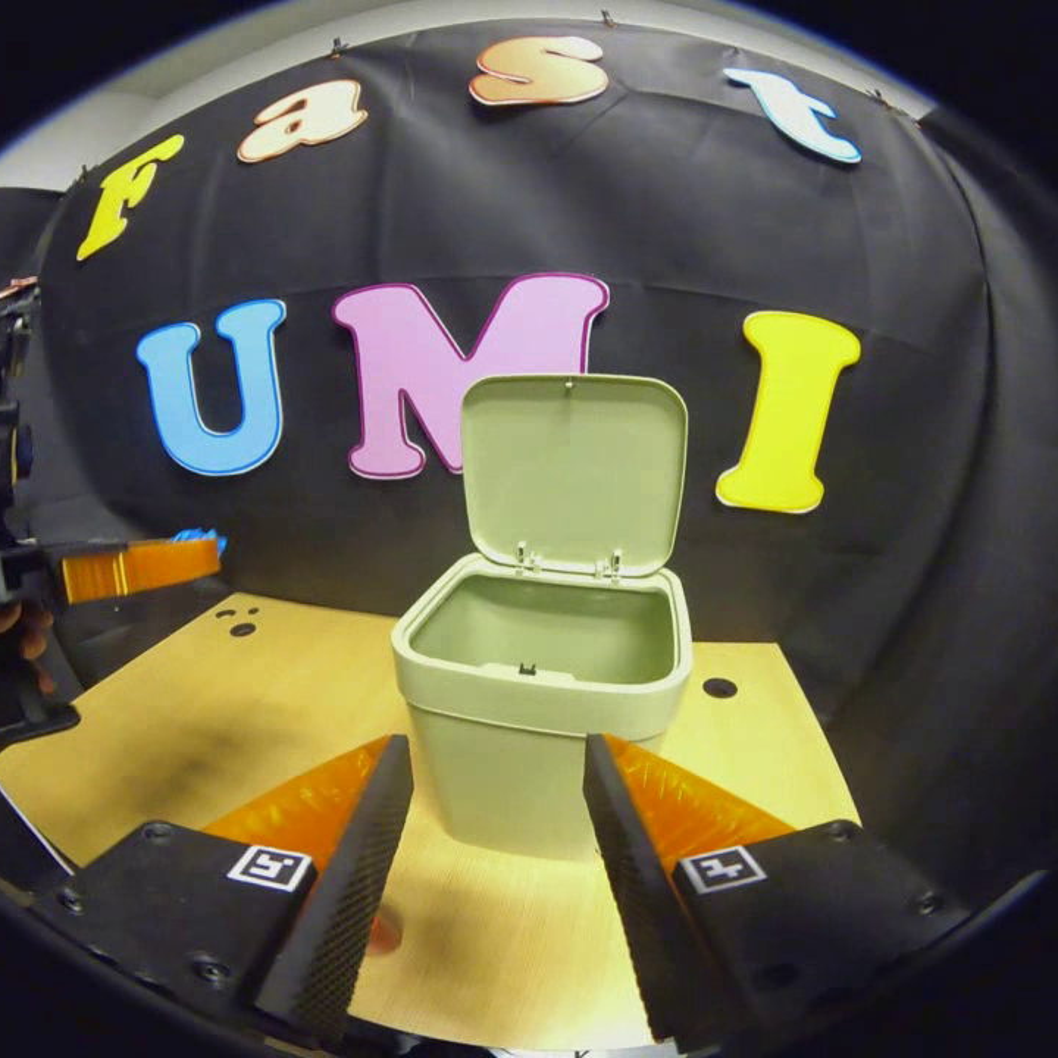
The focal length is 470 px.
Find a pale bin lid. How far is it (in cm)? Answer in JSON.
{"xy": [575, 438], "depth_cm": 37.6}
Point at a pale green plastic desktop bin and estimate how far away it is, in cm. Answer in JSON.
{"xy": [541, 641], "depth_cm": 49.2}
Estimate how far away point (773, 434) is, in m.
0.498
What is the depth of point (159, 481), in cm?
72.2
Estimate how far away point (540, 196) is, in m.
0.421
